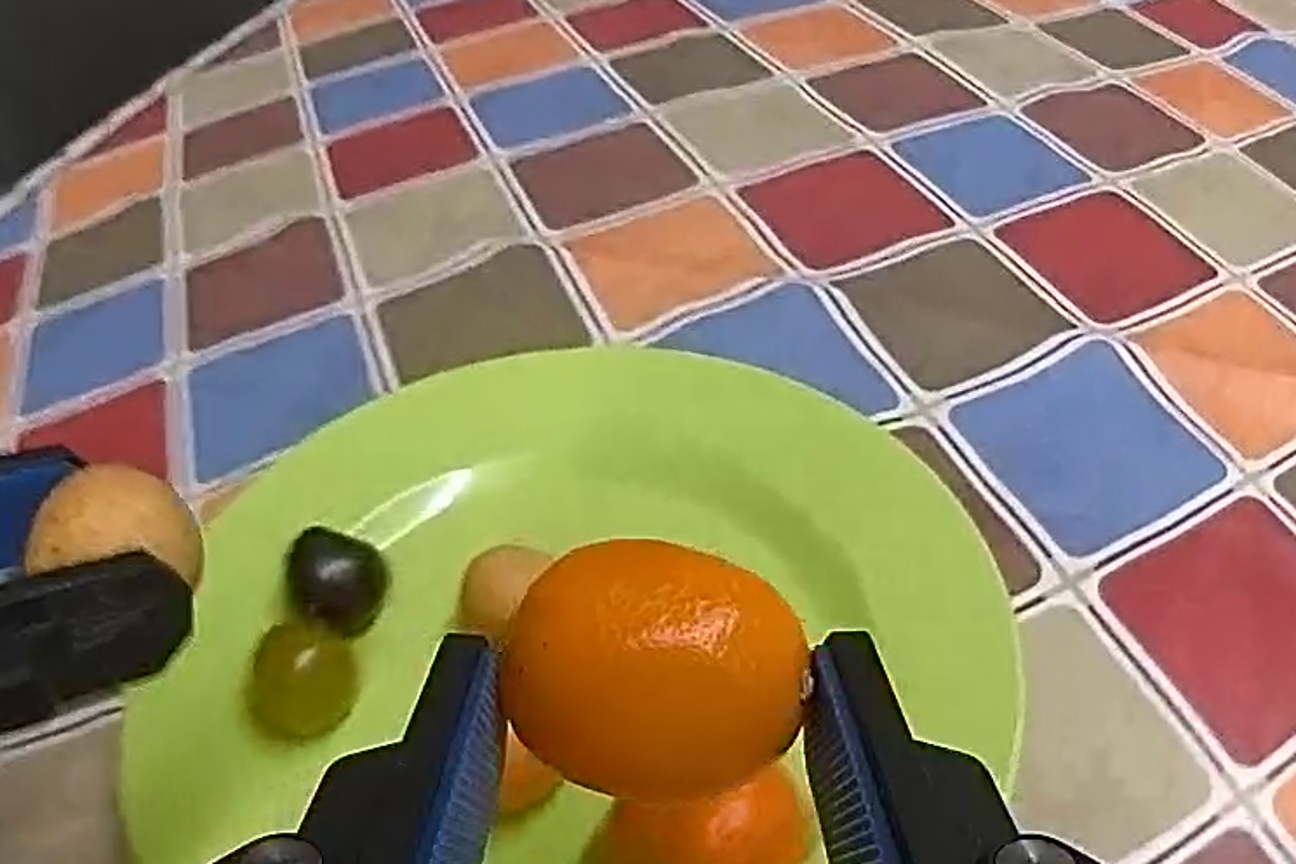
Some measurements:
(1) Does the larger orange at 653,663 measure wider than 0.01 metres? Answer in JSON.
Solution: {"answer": true}
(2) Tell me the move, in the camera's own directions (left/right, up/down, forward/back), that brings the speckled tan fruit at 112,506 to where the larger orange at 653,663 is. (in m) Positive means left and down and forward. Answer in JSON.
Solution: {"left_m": -0.077, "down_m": 0.012, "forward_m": -0.028}
